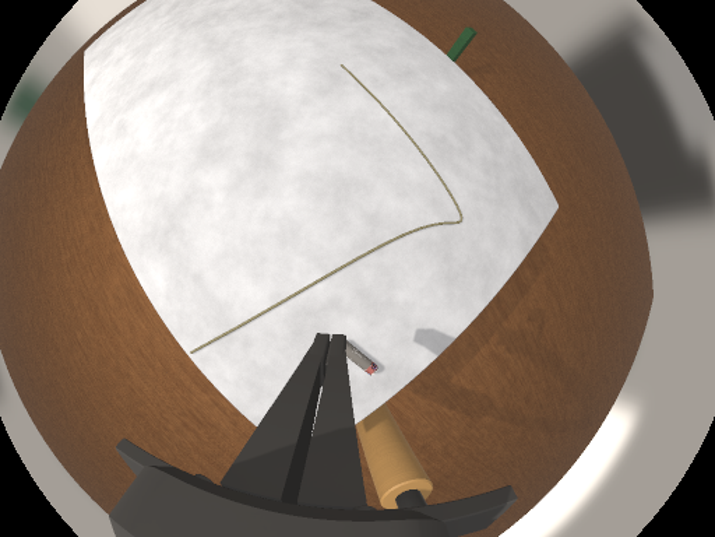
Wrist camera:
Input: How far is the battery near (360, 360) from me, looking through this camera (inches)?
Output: Approximately 9.8 inches.
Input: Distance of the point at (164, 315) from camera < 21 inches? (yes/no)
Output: Yes.
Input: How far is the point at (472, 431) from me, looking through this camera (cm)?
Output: Approximately 122.4 centimeters.
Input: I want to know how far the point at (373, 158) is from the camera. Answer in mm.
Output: Approximately 266 millimeters.
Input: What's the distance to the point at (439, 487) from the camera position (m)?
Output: Approximately 1.196 meters.
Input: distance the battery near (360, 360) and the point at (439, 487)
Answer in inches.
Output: Approximately 74.8 inches.
